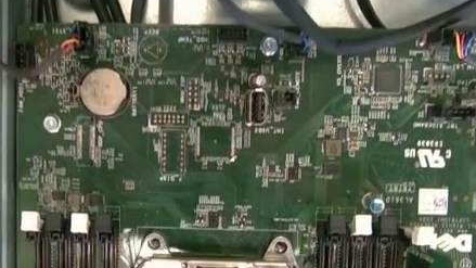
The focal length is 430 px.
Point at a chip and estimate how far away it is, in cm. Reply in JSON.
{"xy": [386, 73], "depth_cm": 18.5}
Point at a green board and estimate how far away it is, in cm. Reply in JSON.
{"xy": [222, 145], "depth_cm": 18.9}
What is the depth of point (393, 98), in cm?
18.6
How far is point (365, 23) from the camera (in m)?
0.197
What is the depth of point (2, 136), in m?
0.184
